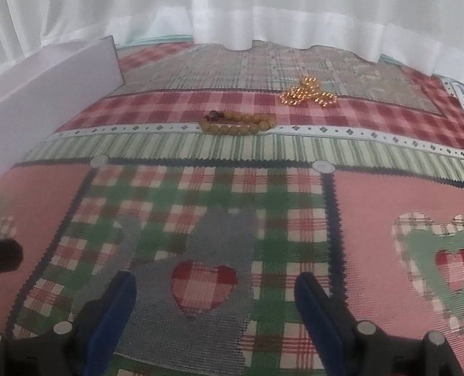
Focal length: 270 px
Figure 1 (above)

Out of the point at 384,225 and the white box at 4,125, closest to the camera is the point at 384,225.
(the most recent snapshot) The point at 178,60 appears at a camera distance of 488 mm.
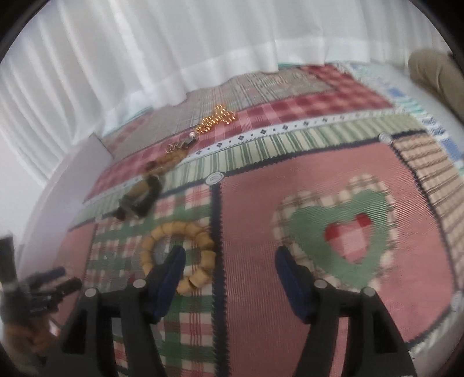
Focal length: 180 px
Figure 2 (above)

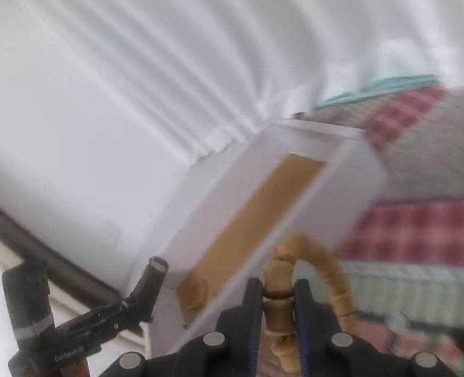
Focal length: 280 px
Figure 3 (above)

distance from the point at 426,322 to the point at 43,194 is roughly 1231 mm
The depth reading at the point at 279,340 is 109 mm.
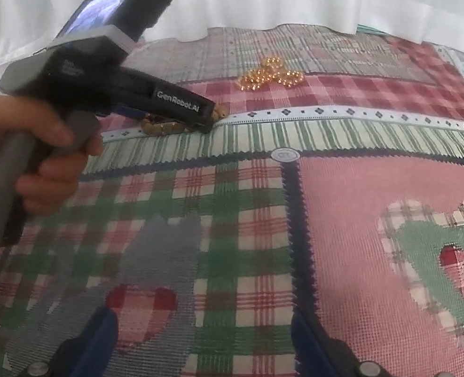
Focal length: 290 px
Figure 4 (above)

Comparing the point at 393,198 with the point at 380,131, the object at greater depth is the point at 380,131.
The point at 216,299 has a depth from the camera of 154 mm.
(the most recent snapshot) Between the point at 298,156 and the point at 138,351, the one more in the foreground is the point at 138,351.
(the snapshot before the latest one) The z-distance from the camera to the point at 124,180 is 1130 mm.
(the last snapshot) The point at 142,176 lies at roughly 236 mm from the camera.
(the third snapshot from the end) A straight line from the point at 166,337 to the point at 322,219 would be 183 mm long.
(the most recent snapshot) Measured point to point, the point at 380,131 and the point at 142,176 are 221 mm apart.
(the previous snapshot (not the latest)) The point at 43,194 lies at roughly 937 mm from the camera.
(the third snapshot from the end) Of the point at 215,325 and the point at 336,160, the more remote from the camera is the point at 336,160.
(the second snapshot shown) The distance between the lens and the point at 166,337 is 122 mm.
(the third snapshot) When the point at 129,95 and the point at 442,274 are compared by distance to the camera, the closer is the point at 442,274.
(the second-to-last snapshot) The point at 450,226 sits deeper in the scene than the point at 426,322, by 41 mm.
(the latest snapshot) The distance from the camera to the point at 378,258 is 159 mm.
